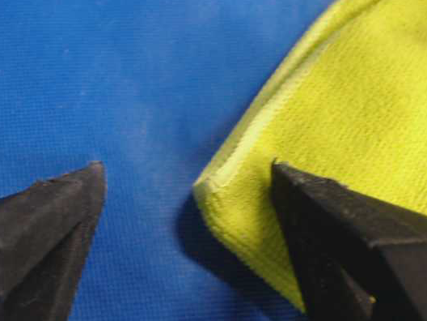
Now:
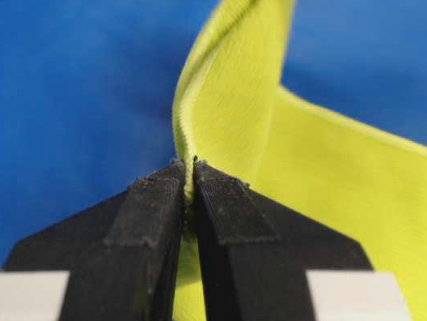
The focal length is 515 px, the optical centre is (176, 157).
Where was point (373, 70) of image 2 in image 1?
out of view
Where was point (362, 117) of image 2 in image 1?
out of view
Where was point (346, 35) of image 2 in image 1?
out of view
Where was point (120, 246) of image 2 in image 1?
on the gripper
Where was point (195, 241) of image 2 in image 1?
on the gripper
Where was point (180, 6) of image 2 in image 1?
out of view
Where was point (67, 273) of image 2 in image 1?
on the gripper
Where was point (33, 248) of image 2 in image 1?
on the gripper
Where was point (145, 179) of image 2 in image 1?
on the gripper
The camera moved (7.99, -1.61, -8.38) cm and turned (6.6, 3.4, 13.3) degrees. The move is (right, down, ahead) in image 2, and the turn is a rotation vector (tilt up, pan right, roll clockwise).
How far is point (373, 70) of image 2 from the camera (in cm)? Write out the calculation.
In image 1: out of view, so can't triangulate
Estimated depth ≈ 29.9 cm
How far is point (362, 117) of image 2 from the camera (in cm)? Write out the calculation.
In image 1: out of view, so can't triangulate
Estimated depth ≈ 28.3 cm
